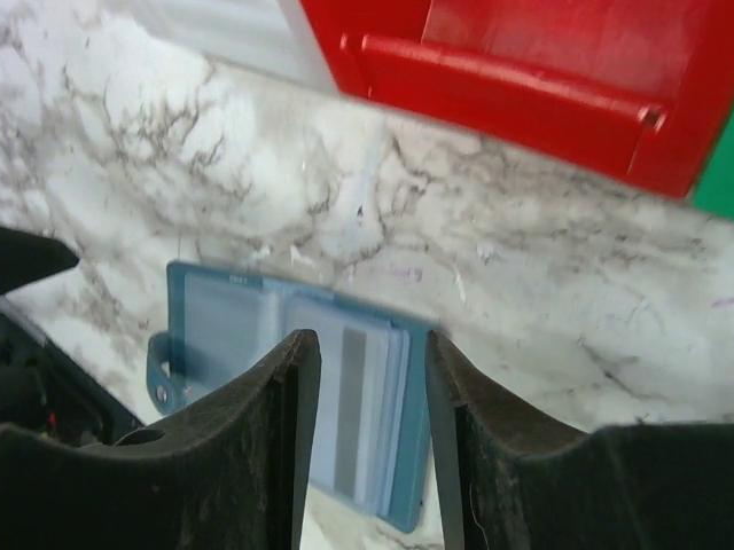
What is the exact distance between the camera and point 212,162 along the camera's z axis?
27.7 cm

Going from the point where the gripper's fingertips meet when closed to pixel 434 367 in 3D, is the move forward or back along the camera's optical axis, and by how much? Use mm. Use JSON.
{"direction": "back", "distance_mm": 30}

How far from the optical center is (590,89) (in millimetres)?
122

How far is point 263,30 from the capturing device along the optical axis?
187mm

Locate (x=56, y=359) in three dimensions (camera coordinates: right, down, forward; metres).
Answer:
(-0.262, 0.072, 0.429)

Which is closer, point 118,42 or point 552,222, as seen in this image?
point 552,222

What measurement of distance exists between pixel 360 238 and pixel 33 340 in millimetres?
370

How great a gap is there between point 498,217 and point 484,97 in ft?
0.185

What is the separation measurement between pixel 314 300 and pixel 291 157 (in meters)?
0.071

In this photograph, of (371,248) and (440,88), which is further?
(371,248)

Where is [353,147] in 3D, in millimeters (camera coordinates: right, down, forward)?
(-6, -57, 222)

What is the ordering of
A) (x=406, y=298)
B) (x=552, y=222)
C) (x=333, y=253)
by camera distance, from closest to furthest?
1. (x=552, y=222)
2. (x=406, y=298)
3. (x=333, y=253)

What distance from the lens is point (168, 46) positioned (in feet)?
0.932

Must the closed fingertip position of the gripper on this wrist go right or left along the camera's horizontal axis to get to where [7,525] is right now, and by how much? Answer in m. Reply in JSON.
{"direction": "left", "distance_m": 0.026}

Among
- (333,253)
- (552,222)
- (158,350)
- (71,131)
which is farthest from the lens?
(71,131)

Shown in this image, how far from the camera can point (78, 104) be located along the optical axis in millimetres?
348

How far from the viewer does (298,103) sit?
236mm

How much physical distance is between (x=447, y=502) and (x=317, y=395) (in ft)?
0.189

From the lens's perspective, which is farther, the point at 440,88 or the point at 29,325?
the point at 29,325

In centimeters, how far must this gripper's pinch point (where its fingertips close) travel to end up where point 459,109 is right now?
7.6

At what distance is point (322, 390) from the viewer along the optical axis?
0.238 m

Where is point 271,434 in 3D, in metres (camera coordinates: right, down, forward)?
(-0.017, 0.029, 0.089)

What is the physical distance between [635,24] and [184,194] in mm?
242

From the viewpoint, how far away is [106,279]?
1.188 ft

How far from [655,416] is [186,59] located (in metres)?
0.283

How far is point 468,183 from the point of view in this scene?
19.3 cm

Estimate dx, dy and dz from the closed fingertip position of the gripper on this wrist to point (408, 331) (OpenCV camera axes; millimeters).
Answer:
(17, 4, 62)
